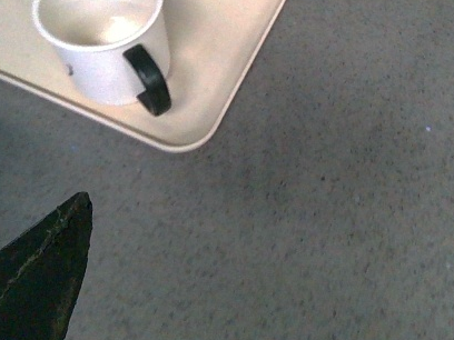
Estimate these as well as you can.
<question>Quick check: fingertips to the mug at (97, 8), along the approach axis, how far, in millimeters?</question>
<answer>288 mm</answer>
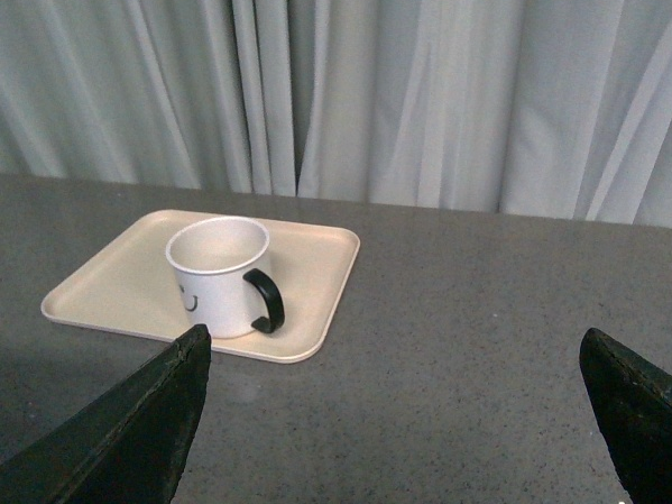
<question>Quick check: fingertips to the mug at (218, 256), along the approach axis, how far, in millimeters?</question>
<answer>314 mm</answer>
